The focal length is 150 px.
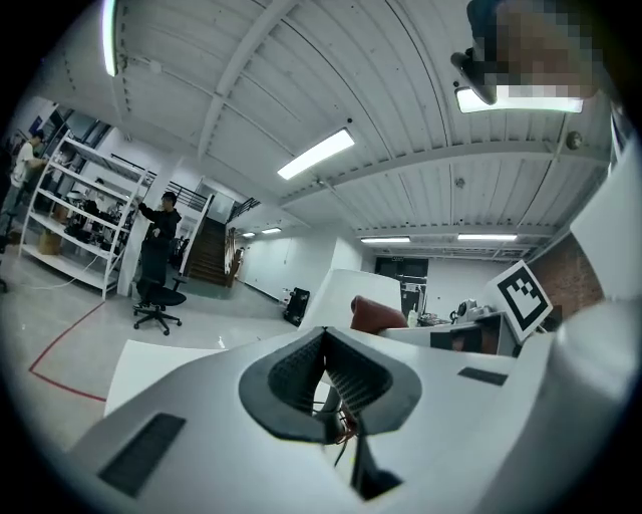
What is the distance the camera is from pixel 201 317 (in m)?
2.147

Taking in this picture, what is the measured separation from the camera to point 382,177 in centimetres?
210.9

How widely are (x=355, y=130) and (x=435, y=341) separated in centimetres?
210.4

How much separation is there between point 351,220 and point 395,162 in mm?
2023

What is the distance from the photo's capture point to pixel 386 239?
320.6 centimetres

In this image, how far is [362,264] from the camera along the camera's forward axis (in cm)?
459.8

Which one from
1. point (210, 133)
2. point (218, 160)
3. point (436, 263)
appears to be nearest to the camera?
point (210, 133)

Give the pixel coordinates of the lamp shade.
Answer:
(351, 296)

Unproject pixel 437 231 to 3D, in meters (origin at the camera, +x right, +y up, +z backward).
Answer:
(2.518, 0.522, -2.787)

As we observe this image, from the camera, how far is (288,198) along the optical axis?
3.208 m

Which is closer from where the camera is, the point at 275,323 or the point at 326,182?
the point at 326,182

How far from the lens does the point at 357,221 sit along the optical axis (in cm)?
364.1

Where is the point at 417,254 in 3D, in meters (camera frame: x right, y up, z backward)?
(2.883, 0.029, -4.089)

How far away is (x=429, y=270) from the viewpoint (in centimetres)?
400.1

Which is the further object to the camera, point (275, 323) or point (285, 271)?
point (285, 271)

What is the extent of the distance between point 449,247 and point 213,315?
5608 mm

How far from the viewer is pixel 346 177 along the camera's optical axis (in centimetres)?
218.7

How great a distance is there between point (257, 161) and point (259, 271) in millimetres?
3876
